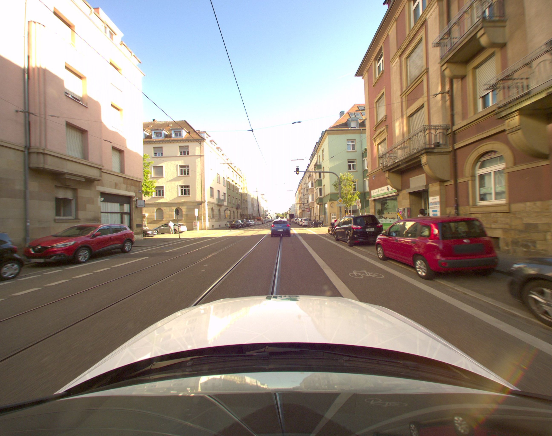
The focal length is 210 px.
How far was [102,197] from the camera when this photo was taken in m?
14.7

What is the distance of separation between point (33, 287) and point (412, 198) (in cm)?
1576

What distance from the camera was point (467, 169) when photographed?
8311 mm

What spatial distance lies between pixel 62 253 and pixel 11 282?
207 centimetres

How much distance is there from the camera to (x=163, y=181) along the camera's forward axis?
3351cm

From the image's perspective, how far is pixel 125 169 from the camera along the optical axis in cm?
1642

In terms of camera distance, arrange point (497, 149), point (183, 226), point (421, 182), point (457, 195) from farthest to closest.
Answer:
point (183, 226) → point (421, 182) → point (457, 195) → point (497, 149)

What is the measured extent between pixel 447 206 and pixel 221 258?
10.3 meters

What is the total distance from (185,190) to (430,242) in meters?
39.9

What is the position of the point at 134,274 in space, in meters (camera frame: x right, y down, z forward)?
(-4.42, 1.74, 6.27)

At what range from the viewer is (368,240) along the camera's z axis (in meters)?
10.0

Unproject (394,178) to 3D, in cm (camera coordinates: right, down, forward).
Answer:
(701, -229, 1259)

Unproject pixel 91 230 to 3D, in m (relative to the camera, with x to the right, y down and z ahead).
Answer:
(-8.73, 0.63, 9.57)

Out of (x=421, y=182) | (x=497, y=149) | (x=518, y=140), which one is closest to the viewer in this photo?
(x=518, y=140)

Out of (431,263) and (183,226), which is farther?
(183,226)

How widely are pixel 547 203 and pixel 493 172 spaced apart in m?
2.29

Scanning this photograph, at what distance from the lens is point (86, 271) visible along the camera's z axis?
7.04 meters

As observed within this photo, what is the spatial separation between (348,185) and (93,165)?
2640cm

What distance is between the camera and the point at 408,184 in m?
11.9

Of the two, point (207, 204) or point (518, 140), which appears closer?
point (518, 140)

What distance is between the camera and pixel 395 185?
12599 mm

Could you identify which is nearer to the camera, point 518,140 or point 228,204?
point 518,140

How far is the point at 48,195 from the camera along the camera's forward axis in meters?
11.0
